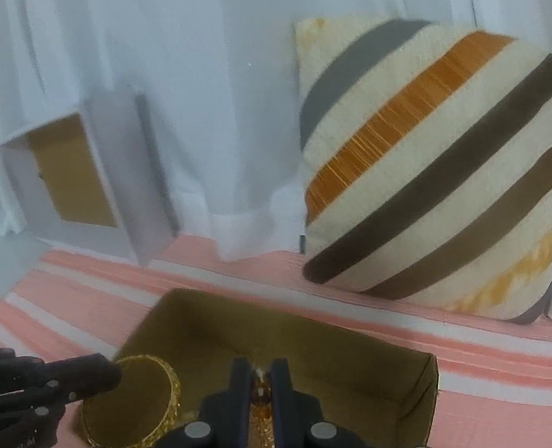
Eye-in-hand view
<question>Which is the closer of the two, the box at (417,390) or point (354,16)?</question>
<answer>box at (417,390)</answer>
<question>In three-dimensional space, how far apart are the box at (417,390) and point (55,167)? Report lengths in millimeters. Number only.</question>
<answer>865</answer>
<question>Please report the distance between the lens and point (346,148). Report lengths in millimeters. Number only.</question>
<answer>380</answer>
<question>What's the range from the camera to point (512,358)? Report lengths in millimeters. Number only.</question>
<answer>315</answer>
